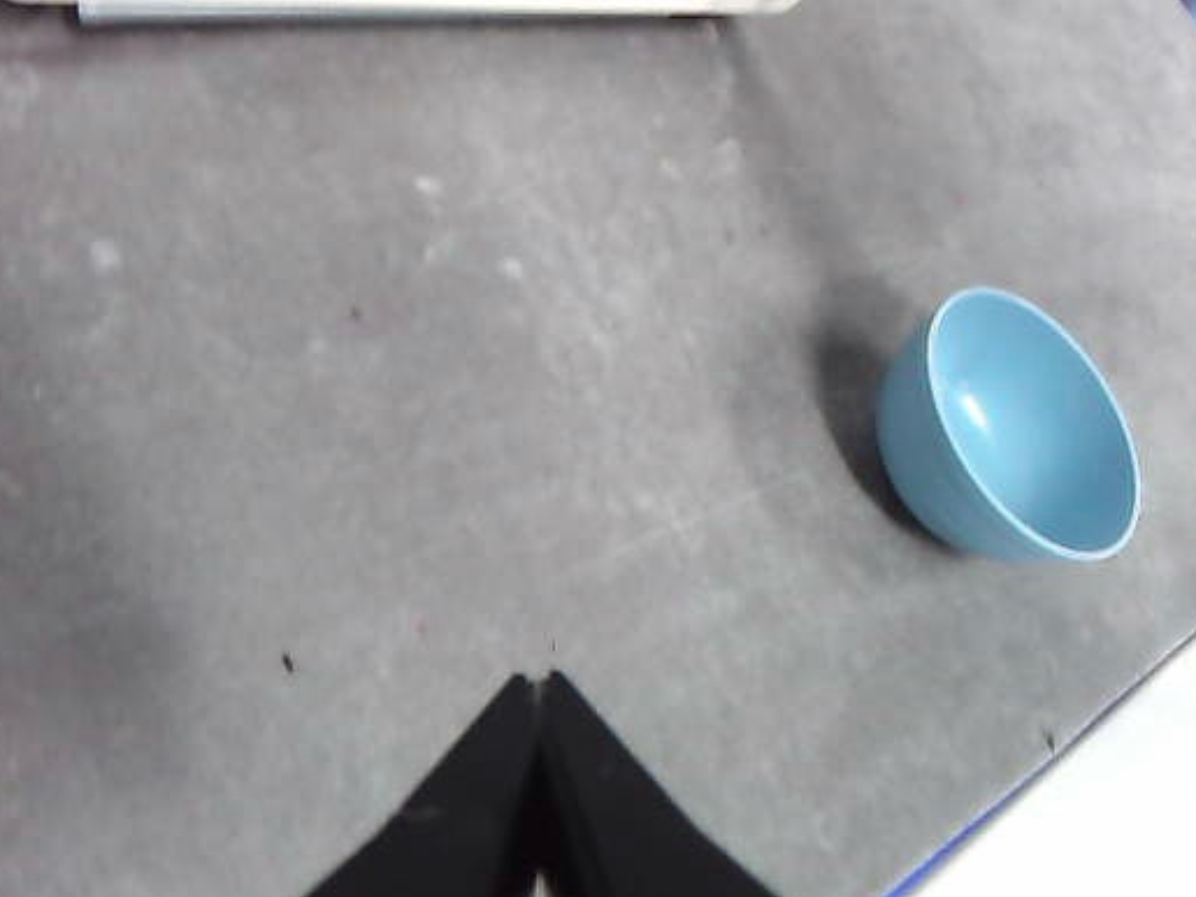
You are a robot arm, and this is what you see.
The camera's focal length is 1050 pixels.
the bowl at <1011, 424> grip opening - 11.7 centimetres.
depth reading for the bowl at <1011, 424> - 49.6 centimetres.
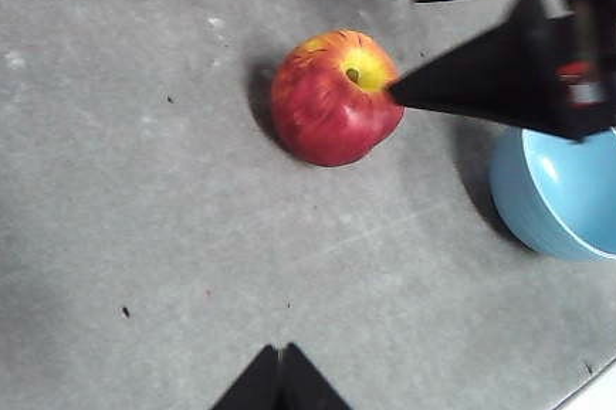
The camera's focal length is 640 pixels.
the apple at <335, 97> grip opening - 7.9 centimetres.
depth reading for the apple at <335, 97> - 35.3 centimetres.
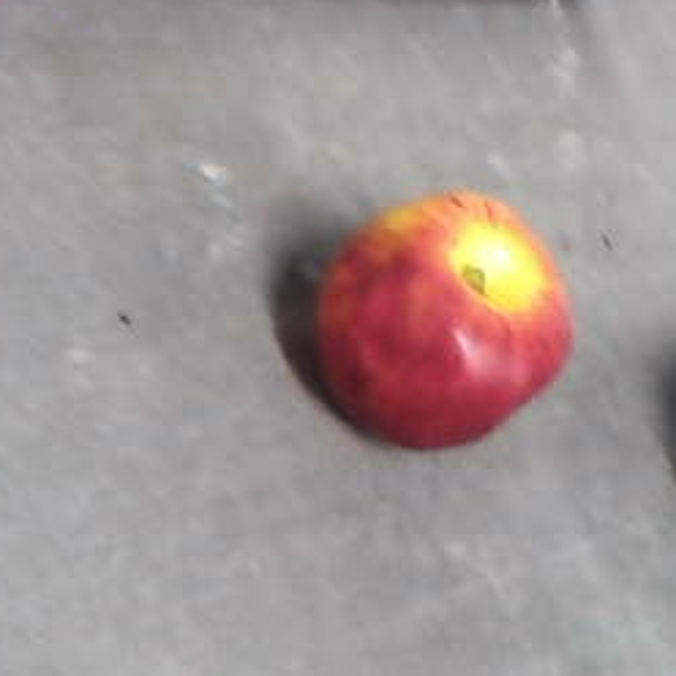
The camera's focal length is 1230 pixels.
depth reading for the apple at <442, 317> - 35.7 centimetres.
